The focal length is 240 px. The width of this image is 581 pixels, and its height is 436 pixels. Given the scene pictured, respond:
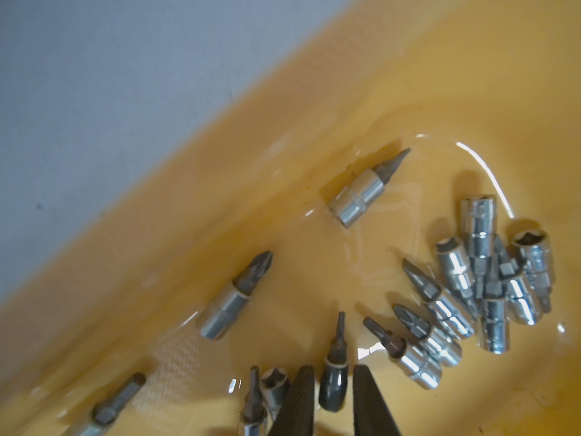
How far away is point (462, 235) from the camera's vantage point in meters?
0.092

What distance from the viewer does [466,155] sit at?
8.9cm

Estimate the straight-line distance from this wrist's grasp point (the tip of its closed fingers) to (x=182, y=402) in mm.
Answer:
51

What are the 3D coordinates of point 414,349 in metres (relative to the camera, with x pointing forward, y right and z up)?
(0.091, 0.049, -0.049)

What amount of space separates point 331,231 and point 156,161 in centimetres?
6.5

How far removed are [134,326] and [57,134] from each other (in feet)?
0.208

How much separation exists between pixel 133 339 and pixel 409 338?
0.343 ft

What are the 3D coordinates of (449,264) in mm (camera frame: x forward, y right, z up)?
(89, 62, -17)

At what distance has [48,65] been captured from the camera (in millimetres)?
83

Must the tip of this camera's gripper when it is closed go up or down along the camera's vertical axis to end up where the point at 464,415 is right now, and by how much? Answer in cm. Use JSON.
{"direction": "down", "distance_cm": 3.3}

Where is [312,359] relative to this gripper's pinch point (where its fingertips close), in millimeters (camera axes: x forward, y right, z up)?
(3, 0, 0)

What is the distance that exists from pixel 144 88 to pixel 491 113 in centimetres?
12.0

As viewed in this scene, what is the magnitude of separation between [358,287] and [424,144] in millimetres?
57

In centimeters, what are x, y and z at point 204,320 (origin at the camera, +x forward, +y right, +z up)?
(8.4, -2.9, -3.3)

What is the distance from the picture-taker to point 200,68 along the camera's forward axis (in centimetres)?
8.5

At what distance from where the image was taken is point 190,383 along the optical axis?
0.094 metres

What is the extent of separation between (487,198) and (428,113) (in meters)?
0.037

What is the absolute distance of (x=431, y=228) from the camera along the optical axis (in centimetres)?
9.3

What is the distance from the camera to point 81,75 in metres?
0.084

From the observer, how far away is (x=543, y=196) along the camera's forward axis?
0.286 feet

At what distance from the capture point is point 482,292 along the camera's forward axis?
89 millimetres

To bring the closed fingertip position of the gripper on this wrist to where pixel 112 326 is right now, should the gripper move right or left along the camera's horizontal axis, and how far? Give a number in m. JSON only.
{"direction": "left", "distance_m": 0.069}
